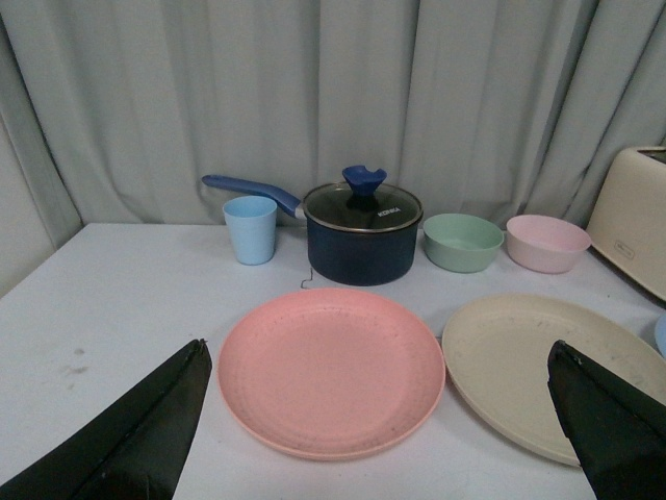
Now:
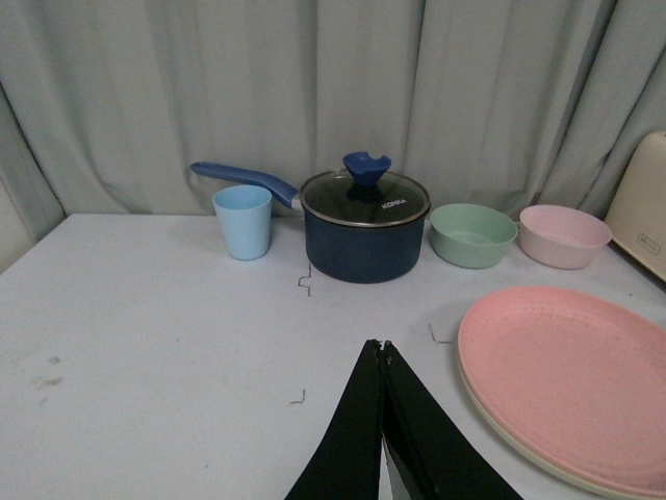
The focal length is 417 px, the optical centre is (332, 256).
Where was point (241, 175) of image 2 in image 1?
[249, 186]
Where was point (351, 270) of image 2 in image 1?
[349, 273]
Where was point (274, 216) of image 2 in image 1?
[278, 225]
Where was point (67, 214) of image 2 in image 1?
[84, 223]
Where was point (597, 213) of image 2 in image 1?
[579, 221]
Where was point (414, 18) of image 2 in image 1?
[406, 45]
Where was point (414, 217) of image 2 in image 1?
[408, 224]
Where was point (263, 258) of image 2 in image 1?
[269, 263]
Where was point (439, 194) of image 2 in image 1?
[432, 204]
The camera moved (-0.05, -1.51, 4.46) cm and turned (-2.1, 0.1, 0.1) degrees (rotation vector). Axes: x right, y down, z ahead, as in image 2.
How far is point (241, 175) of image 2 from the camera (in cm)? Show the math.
Match in image 1: (249, 186)
Lens distortion: small
Corrected for the turn = (249, 186) rotated by (2.1, -0.1, -0.1) degrees = (248, 170)
Parallax in x = 248 − 241 = 7 px, too small to triangulate
Estimated depth ≈ 56.8 cm
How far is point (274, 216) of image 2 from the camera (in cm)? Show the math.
Match in image 1: (278, 225)
Lens distortion: small
Corrected for the turn = (278, 225) rotated by (2.1, -0.1, -0.1) degrees = (277, 210)
Parallax in y = 210 − 216 = -6 px, too small to triangulate
Estimated depth ≈ 67.2 cm
